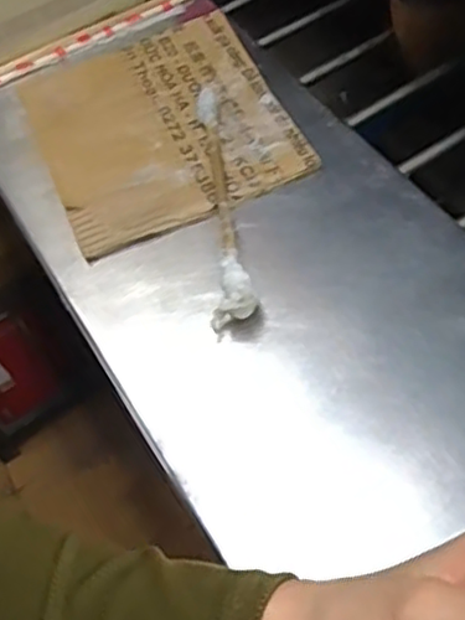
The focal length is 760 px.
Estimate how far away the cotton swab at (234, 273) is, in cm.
50.4
